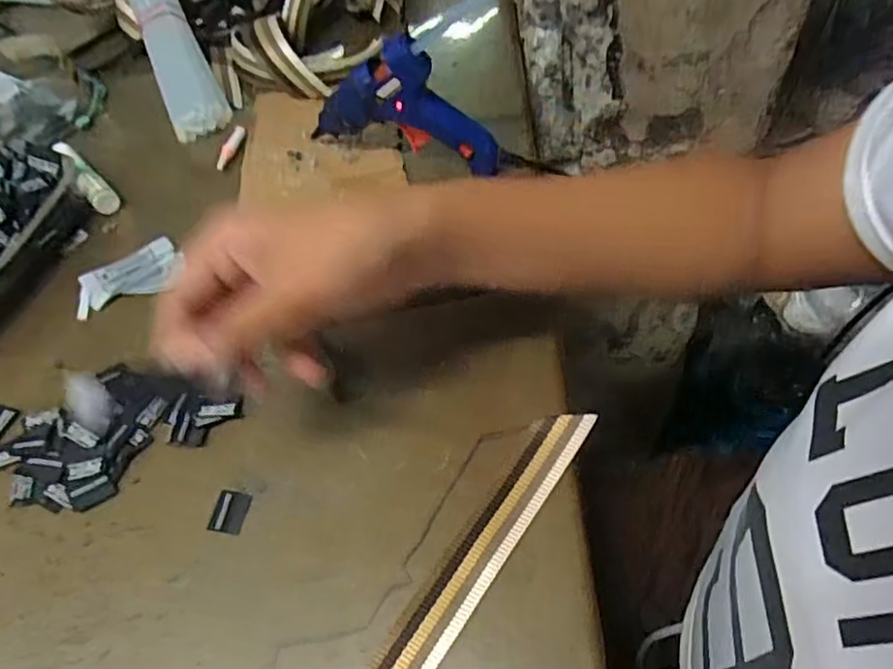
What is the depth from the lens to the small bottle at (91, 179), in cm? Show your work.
Edges: (54, 144), (116, 213)
Real size across the view: about 7.2 cm
Size in the image = sqrt((116 - 54)^2 + (213 - 144)^2) = 93 px
Focal length: about 640 px
Distance = focal length * real size / size in the image = 640 * 7.2 / 93 = 49.5 cm
